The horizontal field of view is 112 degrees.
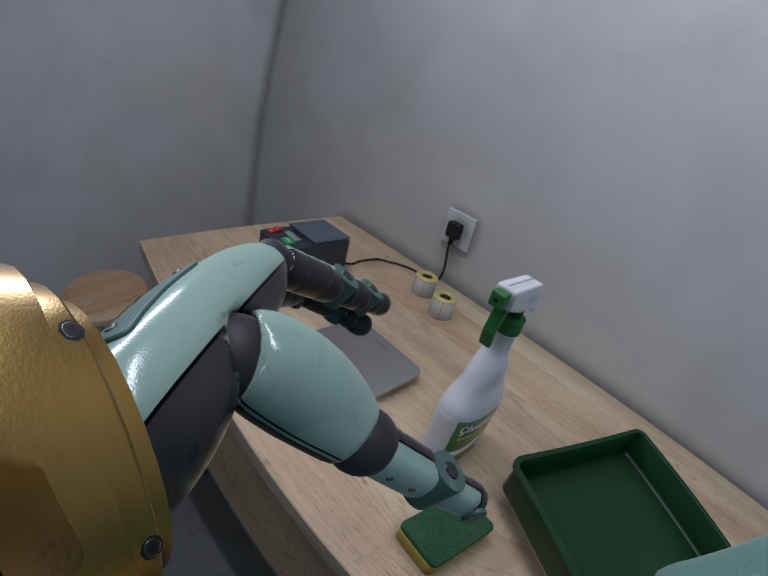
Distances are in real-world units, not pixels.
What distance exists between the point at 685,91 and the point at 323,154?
1.049m

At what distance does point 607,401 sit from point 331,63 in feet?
4.000

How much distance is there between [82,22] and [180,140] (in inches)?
24.43

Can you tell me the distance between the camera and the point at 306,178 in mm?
1331

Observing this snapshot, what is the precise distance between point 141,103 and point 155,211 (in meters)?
0.443

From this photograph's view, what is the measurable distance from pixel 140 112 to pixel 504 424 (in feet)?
4.884

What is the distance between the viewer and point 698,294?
0.543 m

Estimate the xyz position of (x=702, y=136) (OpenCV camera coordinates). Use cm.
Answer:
(54.4, -25.9, 48.3)

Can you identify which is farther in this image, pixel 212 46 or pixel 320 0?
pixel 212 46

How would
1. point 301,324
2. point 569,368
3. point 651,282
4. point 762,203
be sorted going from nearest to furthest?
point 301,324 < point 762,203 < point 651,282 < point 569,368

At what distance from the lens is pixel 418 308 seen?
2.727ft

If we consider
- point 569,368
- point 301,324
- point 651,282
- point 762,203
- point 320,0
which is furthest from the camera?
point 320,0

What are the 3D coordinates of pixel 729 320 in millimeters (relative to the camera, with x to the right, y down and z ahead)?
(606, 57, 503)

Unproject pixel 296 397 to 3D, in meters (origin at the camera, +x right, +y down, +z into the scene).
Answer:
(-0.017, 0.022, 0.075)

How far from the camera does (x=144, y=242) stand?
0.808 meters

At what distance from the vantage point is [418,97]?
3.005 ft

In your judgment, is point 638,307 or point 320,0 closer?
point 638,307

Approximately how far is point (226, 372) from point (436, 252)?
3.050ft

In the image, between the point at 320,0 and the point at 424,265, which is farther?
the point at 320,0

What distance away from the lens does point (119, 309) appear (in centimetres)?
99.0

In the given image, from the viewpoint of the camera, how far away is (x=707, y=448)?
54.4 cm

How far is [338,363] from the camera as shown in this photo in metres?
0.084

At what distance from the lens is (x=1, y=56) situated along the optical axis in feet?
2.200
